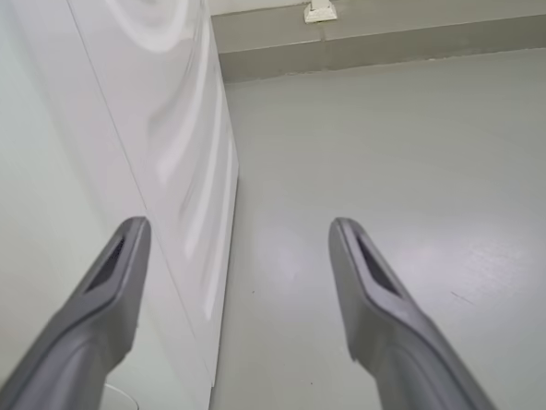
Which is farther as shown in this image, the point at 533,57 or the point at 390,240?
the point at 533,57

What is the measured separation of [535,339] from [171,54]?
47.3cm

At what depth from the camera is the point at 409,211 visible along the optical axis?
2.184ft

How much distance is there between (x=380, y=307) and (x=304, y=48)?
937mm

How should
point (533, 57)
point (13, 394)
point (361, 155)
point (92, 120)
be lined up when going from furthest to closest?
point (533, 57) → point (361, 155) → point (92, 120) → point (13, 394)

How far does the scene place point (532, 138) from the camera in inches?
29.47

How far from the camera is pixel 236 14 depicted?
108.3 cm

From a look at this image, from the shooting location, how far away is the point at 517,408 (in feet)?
1.535

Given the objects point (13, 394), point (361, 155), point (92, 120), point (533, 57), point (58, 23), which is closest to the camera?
point (13, 394)

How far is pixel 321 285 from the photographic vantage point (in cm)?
59.2

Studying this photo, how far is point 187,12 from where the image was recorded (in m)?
0.448

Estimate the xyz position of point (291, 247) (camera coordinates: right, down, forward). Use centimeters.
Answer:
(2.5, 5.8, 64.4)

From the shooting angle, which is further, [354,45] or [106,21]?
[354,45]

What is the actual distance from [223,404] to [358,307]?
45.9cm

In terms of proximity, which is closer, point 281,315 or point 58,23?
point 58,23

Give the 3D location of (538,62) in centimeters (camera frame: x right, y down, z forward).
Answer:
(51.3, -27.8, 90.3)

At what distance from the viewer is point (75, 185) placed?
23.4cm

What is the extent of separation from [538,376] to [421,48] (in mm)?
675

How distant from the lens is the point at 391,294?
86mm

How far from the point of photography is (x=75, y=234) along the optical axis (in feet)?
0.854

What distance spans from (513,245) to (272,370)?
340mm

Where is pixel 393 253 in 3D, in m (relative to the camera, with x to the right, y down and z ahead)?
(0.154, 0.061, 0.618)

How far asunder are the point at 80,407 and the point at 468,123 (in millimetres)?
832
